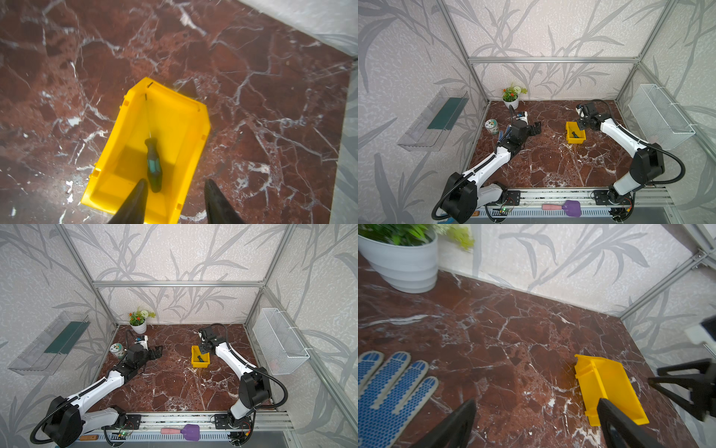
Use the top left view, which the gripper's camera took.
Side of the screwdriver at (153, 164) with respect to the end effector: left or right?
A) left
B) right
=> A
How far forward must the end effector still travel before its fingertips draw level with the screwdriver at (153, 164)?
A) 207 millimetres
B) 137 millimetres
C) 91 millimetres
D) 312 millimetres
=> C
